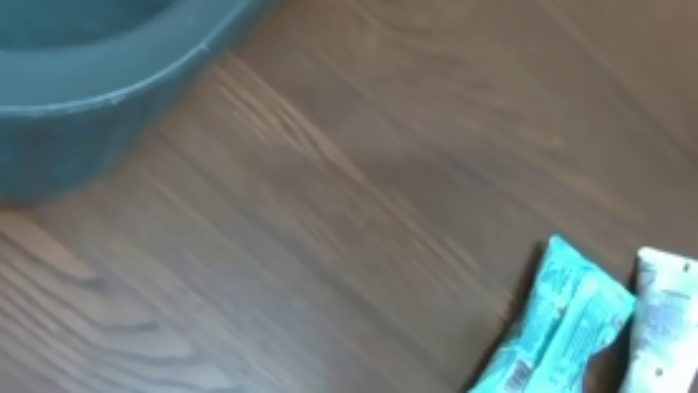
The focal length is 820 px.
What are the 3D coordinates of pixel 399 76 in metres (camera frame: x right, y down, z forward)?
(0.037, -0.081, 0.570)

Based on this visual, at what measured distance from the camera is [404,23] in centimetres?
58.4

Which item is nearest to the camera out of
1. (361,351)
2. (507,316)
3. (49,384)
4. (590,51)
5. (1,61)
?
(1,61)

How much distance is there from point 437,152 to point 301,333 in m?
0.158

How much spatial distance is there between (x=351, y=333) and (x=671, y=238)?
0.275 meters

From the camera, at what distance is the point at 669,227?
2.011 ft

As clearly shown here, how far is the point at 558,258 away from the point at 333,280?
0.513ft

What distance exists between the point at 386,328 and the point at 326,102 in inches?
6.01

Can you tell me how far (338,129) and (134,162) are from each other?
0.128m

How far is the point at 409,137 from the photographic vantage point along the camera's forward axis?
0.561m

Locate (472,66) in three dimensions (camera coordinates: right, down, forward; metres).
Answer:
(0.091, -0.093, 0.592)

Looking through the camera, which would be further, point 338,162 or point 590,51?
point 590,51

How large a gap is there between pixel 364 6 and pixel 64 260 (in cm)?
25.7

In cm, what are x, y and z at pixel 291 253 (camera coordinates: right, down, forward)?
(-3.3, 3.6, 51.2)

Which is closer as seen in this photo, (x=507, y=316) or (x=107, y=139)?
(x=107, y=139)

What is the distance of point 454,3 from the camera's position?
60.2cm

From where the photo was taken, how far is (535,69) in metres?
0.612

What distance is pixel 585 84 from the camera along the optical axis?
2.046 feet

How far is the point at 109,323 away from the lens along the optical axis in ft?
1.541

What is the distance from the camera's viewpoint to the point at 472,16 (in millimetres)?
605

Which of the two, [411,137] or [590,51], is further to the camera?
[590,51]

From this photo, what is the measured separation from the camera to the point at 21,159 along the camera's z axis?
1.252 feet

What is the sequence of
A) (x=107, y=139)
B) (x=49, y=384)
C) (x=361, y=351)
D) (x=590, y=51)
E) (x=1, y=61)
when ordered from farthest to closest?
(x=590, y=51)
(x=361, y=351)
(x=49, y=384)
(x=107, y=139)
(x=1, y=61)
